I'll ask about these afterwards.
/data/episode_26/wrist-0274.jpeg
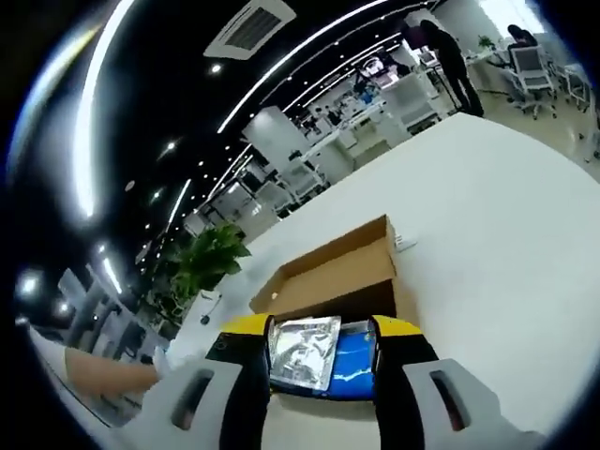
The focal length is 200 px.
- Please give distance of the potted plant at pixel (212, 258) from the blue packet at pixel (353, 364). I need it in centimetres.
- Roughly 62.7 centimeters in a straight line.
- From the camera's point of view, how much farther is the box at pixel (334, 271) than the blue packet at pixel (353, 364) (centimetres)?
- About 17.3 centimeters.
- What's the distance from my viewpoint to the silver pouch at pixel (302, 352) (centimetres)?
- 27.2 centimeters or so.
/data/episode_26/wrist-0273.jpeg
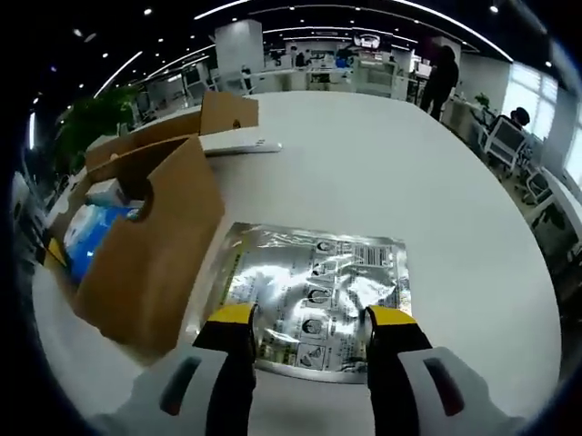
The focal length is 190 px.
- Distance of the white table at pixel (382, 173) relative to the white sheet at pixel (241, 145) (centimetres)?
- Looks like 23.4 centimeters.
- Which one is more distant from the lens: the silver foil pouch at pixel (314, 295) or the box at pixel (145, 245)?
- The silver foil pouch, I'd say.
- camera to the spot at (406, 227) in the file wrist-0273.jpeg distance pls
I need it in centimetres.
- Around 17.1 centimeters.
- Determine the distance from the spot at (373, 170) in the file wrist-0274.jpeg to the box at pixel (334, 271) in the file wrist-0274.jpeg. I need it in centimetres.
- Straight line: 56.6 centimeters.
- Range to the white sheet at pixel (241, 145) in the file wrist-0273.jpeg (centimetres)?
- About 30.3 centimeters from the camera.
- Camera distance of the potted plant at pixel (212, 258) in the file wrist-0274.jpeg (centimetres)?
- The potted plant at pixel (212, 258) in the file wrist-0274.jpeg sits about 65.7 centimeters away.
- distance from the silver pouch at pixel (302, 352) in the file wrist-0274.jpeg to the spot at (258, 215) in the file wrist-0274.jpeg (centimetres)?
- It's about 485.4 centimeters.
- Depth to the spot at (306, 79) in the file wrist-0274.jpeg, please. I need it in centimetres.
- Looks like 406.8 centimeters.
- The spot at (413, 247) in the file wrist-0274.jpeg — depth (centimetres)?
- That's 35.6 centimeters.
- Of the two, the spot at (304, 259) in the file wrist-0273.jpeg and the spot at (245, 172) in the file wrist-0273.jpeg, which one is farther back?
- It would be the spot at (245, 172) in the file wrist-0273.jpeg.
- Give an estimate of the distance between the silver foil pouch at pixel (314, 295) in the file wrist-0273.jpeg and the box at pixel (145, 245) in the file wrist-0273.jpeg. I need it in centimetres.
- That's roughly 11.8 centimeters.
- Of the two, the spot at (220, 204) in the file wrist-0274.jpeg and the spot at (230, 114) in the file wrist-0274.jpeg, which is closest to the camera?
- Looks like the spot at (230, 114) in the file wrist-0274.jpeg.
